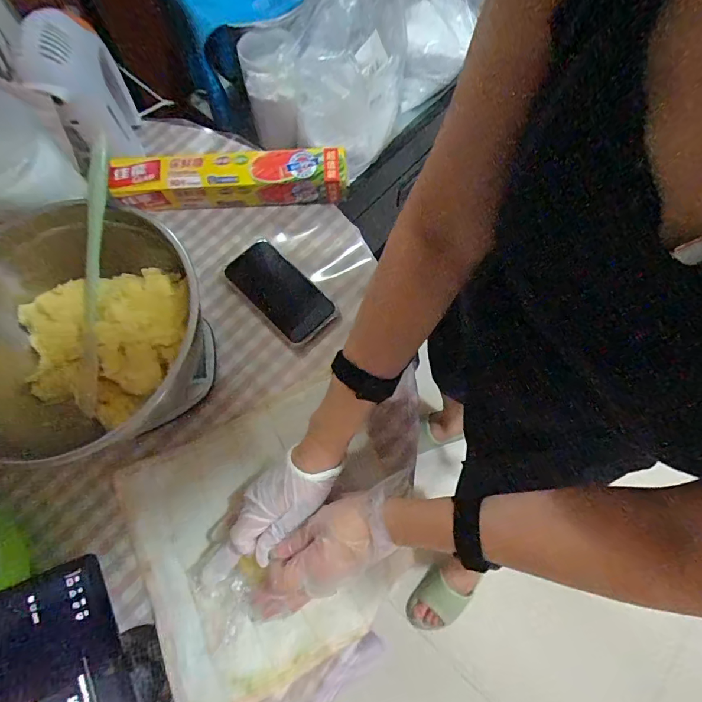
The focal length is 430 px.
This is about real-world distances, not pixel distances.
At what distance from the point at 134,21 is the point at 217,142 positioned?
24.3 centimetres

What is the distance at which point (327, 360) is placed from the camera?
52.8 centimetres

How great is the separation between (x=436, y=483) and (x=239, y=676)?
33.32 inches

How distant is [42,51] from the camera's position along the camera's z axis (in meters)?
0.493

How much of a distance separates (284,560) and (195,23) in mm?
834

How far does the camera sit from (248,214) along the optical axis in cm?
60.3

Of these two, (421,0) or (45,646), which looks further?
(421,0)

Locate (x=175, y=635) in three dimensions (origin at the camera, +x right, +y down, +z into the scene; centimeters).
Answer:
(-17.0, 27.5, 41.3)

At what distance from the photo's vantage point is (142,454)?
0.484 meters

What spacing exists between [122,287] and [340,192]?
0.995 feet

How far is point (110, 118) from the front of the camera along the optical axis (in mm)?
542

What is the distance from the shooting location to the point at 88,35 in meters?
0.488

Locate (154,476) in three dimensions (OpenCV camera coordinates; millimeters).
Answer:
(-222, 142, 483)

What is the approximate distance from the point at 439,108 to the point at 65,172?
700 millimetres

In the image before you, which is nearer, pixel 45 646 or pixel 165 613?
pixel 45 646

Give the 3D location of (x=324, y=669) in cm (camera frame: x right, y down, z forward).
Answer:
(-2.5, 30.5, 40.9)

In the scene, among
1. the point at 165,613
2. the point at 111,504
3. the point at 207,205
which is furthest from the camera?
the point at 207,205

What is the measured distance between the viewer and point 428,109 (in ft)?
2.952

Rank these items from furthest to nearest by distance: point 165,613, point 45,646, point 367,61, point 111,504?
point 367,61 > point 111,504 > point 165,613 > point 45,646

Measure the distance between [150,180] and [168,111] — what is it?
22.0 centimetres

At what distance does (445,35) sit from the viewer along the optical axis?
82.3 cm

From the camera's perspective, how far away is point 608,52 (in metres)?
0.275
